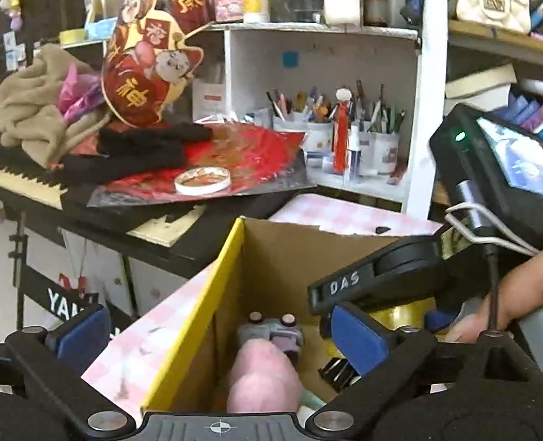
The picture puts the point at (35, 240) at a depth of 185.3 cm.
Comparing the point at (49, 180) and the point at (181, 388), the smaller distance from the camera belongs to the point at (181, 388).
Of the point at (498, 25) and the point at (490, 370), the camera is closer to the point at (490, 370).
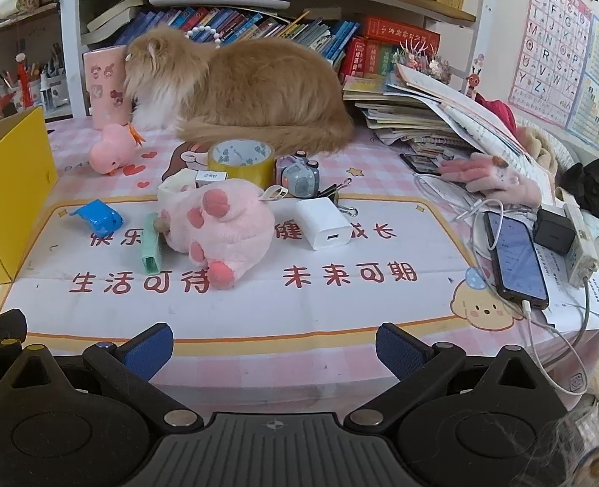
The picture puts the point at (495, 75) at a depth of 90.7 cm.
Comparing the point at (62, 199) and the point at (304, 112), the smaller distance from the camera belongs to the point at (62, 199).
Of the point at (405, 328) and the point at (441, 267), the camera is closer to the point at (405, 328).
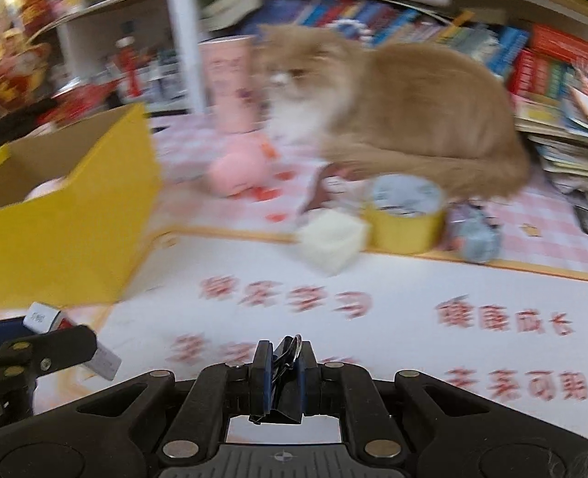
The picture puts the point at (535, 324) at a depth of 23.5 cm.
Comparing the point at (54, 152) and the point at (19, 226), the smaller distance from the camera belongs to the point at (19, 226).
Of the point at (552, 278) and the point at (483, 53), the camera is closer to the point at (552, 278).
